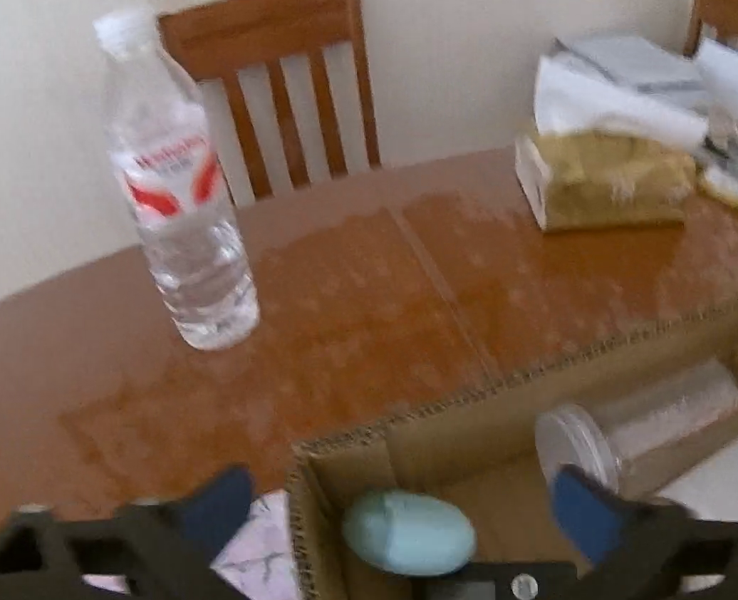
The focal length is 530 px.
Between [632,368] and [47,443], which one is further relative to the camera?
[47,443]

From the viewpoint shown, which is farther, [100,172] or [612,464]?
[100,172]

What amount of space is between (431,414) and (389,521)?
1.78 inches

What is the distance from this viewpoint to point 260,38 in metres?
0.898

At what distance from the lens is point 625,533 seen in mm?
89

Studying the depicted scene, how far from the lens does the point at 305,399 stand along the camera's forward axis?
306 millimetres

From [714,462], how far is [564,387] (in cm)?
7.4

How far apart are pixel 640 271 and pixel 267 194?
2.801 ft

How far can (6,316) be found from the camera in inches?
16.72

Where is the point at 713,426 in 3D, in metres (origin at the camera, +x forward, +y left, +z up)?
(0.191, -0.150, -0.053)

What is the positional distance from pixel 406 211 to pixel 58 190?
905 millimetres

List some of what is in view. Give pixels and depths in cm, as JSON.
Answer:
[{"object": "table", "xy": [410, 302], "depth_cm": 35.6}]

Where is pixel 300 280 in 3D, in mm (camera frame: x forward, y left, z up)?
(389, 51, 15)

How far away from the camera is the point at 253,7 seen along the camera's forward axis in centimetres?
86.3

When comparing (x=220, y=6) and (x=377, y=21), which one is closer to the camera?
(x=220, y=6)

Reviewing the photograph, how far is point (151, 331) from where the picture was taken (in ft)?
1.217

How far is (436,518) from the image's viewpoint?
7.64 inches

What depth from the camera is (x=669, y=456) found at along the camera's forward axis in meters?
0.189
